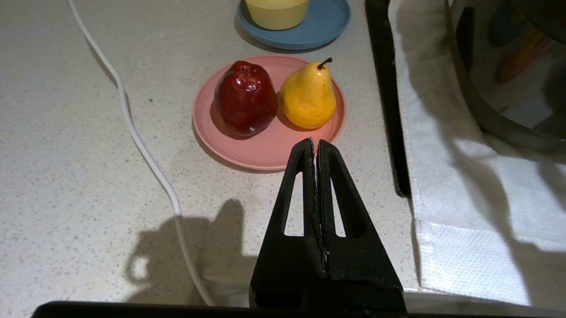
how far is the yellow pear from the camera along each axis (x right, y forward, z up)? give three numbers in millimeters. (27, 334, 83)
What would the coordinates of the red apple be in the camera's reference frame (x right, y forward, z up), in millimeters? (-43, 314, 76)
